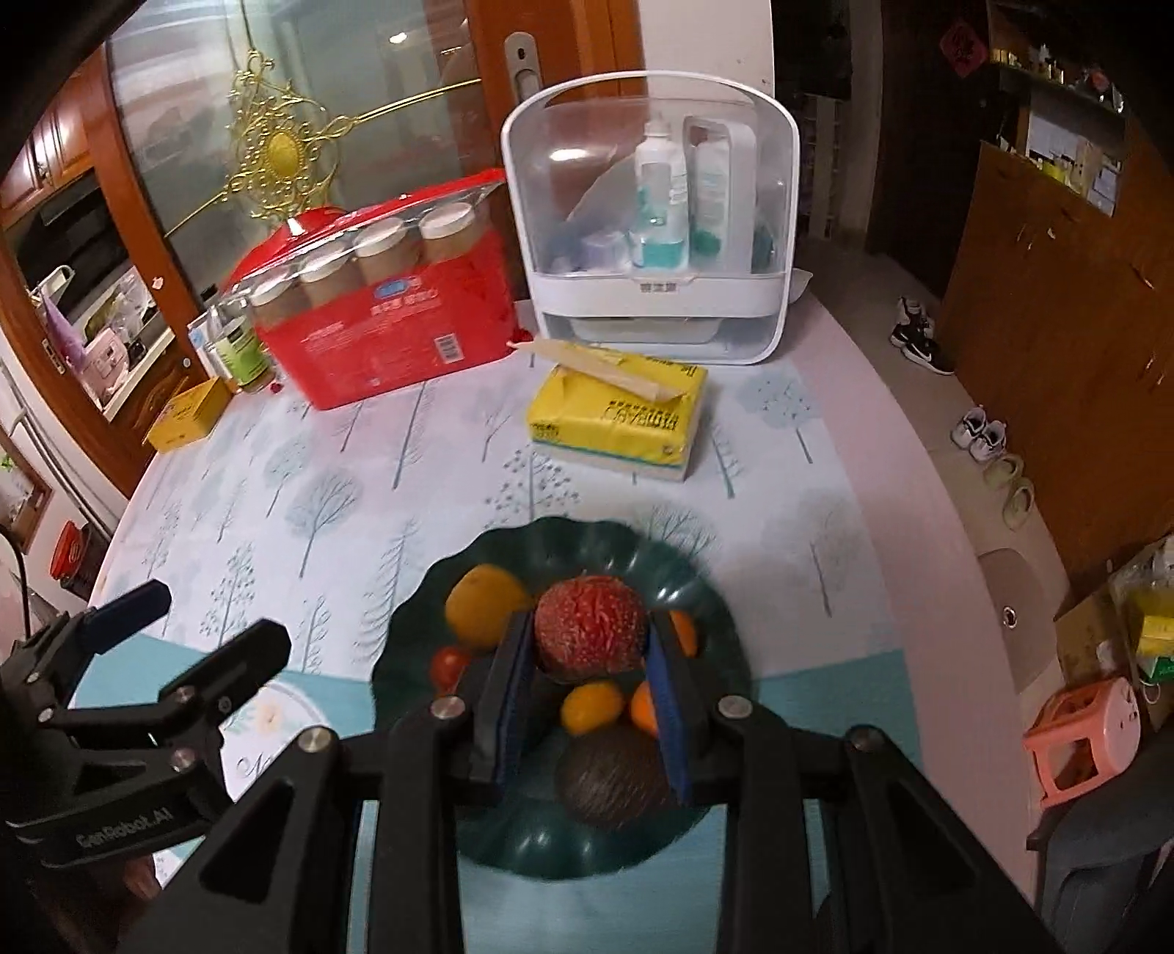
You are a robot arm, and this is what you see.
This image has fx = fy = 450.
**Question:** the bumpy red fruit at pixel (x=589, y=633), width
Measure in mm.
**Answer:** 30

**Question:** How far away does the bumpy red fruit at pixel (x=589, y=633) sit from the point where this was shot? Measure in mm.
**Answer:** 106

